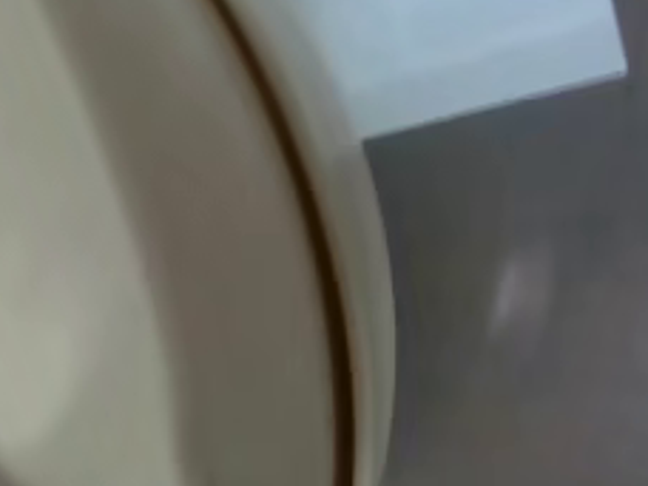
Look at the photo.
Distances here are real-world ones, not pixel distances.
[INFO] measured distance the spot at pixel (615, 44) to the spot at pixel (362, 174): 0.047m
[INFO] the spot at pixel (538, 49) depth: 0.154m
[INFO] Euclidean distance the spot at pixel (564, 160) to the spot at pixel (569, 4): 0.025m
